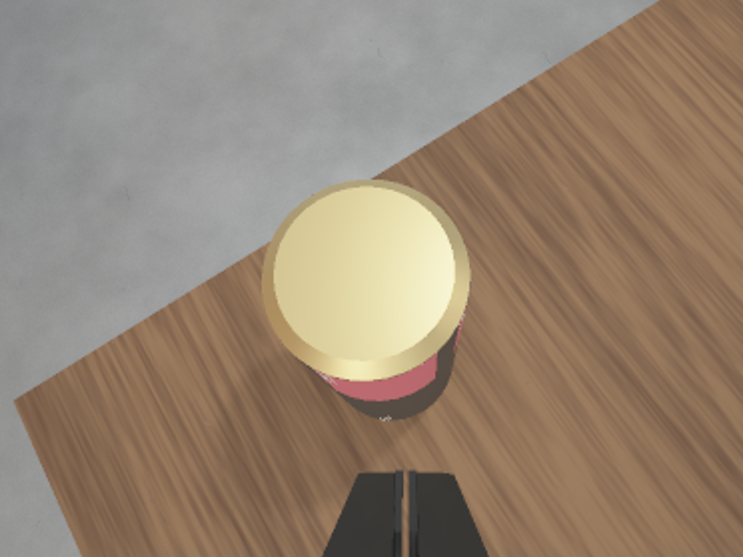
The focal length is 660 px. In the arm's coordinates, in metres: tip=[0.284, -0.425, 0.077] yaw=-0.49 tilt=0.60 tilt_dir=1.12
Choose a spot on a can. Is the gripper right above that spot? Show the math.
Can: at (370, 294)
Going straight down, the gripper lands at: (419, 478)
Gap right in the image ≈ -0.010 m
Gap up in the image ≈ 0.044 m
Image right, in the arm's axes = (cos(yaw), sin(yaw)) = (cos(-0.49), sin(-0.49)) = (0.882, -0.471)
Image up, in the arm's axes = (-sin(yaw), cos(yaw)) = (0.471, 0.882)
Move = gap right * image right + gap up * image up = -0.010 * (0.882, -0.471) + 0.044 * (0.471, 0.882) = (0.012, 0.044) m
New position = tip + move = (0.284, -0.425) + (0.012, 0.044) = (0.296, -0.381) m
Length of the move = sqrt(0.012^2 + 0.044^2) = 0.046 m
Lined up (within 0.02 m)? 0.046 >= 0.02, so no
